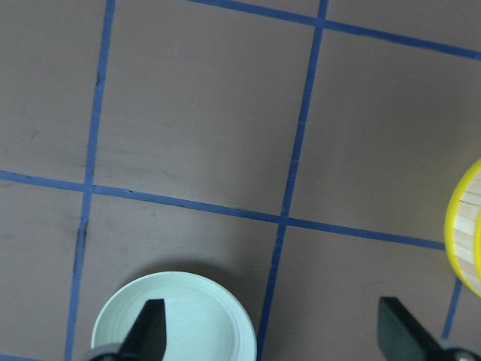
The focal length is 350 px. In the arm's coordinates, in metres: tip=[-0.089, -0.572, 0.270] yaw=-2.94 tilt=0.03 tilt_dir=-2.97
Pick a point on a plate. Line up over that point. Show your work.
Plate: at (209, 325)
Where the gripper would land: (245, 204)
Gap right in the image ≈ -0.048 m
Gap up in the image ≈ -0.156 m
Image right, in the arm's axes = (cos(yaw), sin(yaw)) = (cos(-2.94), sin(-2.94)) = (-0.980, -0.200)
Image up, in the arm's axes = (-sin(yaw), cos(yaw)) = (0.200, -0.980)
Move = gap right · image right + gap up · image up = -0.048 · (-0.980, -0.200) + (-0.156) · (0.200, -0.980) = (0.016, 0.162) m
New position = tip + move = (-0.089, -0.572) + (0.016, 0.162) = (-0.073, -0.410) m
Distance to move = √(0.016² + 0.162²) = 0.163 m
Lined up to begin with (within 0.02 m)? 0.163 ≥ 0.02, so no
